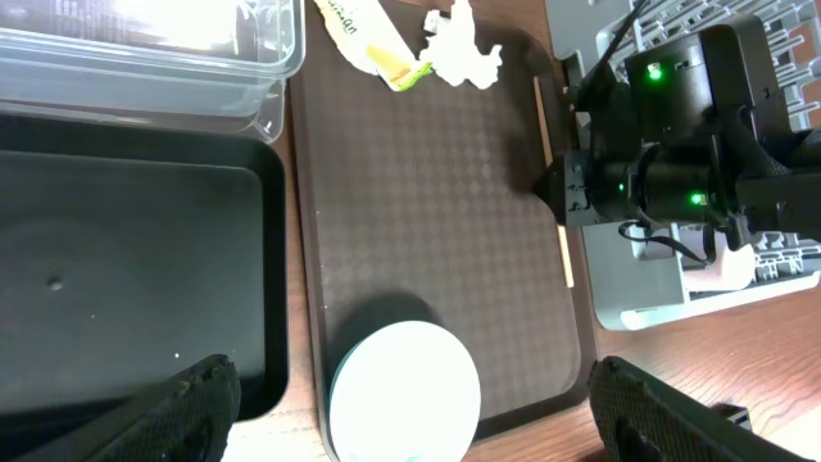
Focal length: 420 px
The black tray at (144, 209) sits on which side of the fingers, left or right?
Left.
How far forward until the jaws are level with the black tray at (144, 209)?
About 188 millimetres.
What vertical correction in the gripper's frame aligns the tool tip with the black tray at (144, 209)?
39 millimetres down.
